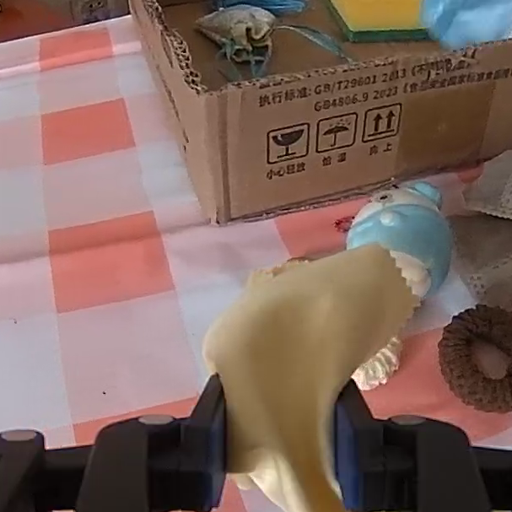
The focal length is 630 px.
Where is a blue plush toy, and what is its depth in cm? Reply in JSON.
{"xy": [401, 218], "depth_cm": 24.5}
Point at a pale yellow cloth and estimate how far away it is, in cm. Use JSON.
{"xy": [302, 325], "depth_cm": 13.9}
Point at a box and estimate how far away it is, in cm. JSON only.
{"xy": [316, 131], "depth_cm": 27.8}
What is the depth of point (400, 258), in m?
0.242
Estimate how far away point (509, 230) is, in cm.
28.1
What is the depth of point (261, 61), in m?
0.368
